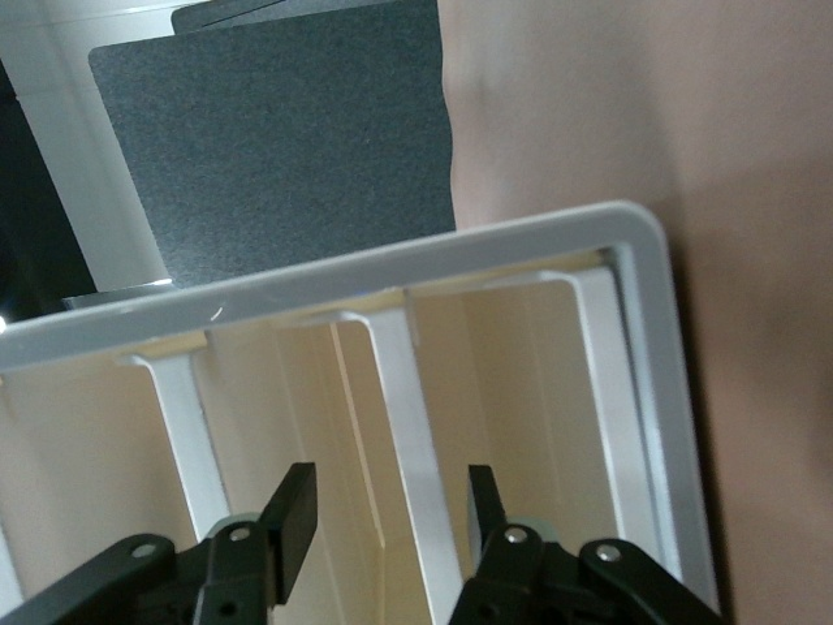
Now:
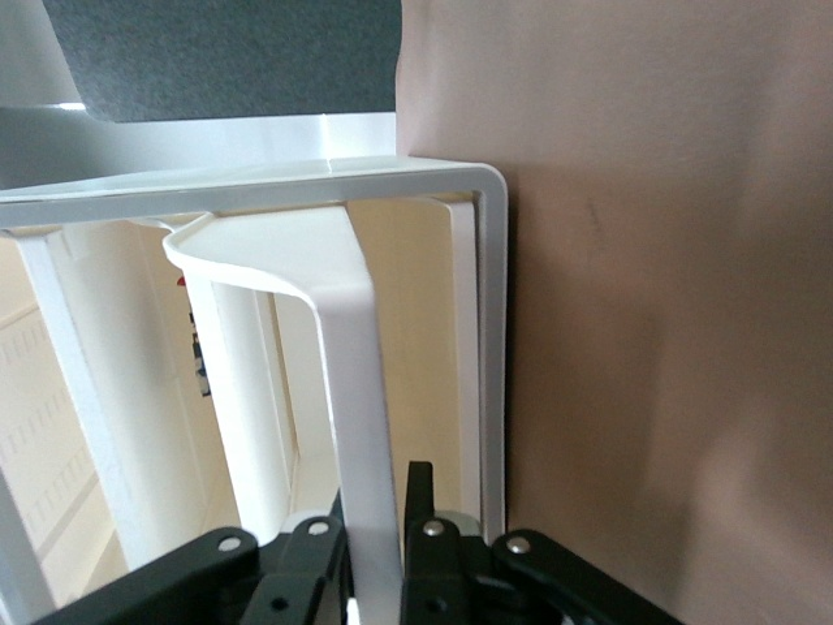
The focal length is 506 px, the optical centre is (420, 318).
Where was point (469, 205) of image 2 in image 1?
[602, 271]
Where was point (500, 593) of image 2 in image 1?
on the gripper
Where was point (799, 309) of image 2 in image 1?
out of view
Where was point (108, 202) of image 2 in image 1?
[44, 335]
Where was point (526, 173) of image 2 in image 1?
[694, 203]
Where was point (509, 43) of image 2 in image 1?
[618, 35]
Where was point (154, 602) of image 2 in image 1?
on the gripper
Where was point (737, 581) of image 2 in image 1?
out of view
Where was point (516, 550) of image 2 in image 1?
on the gripper
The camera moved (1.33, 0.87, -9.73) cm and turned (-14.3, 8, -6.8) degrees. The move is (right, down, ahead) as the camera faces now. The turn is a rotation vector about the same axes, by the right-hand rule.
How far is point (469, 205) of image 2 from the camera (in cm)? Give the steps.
In image 1: (602, 271)
Lens distortion: small
Corrected for the turn = (602, 271) rotated by (14.3, -8, 6.8) degrees = (544, 161)
Parallax in x = 544 - 469 = 75 px
Pixels from centre = 544 - 420 = 124 px
Depth = (focal length * move right - pixels from centre * move ahead) / parallax = (506 * 1.33 - 124 * (-9.73)) / 75 = (672.98 - (-1206.52)) / 75 = 1879.5 / 75 = 25.1 cm
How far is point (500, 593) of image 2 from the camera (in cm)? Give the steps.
In image 1: it moves with the camera, so can't triangulate
Depth ≈ 10.8 cm
